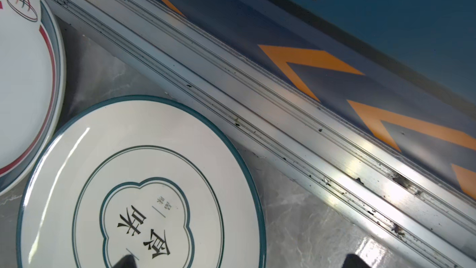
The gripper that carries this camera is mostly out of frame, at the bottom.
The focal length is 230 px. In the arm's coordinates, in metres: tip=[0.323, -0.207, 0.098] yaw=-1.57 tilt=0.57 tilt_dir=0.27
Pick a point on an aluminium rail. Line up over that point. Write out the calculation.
Aluminium rail: pixel (308, 150)
Spot straight below the gripper: (253, 220)
Offset right in the image: about 0.043 m
Offset up in the image: about 0.046 m
Image right, in the arm's axes = (cos(yaw), sin(yaw)) = (cos(-1.57), sin(-1.57)) = (0.001, -1.000)
Image up, in the arm's axes = (-sin(yaw), cos(yaw)) = (1.000, 0.001)
Move = offset right * image right + offset up * image up = 0.043 * (0.001, -1.000) + 0.046 * (1.000, 0.001) = (0.046, -0.043) m
Goal = tip + move = (0.323, -0.207) + (0.046, -0.043) = (0.369, -0.250) m
Distance to move = sqrt(0.046^2 + (-0.043)^2) = 0.063 m
Lined up to begin with (within 0.02 m)? 0.063 >= 0.02, so no
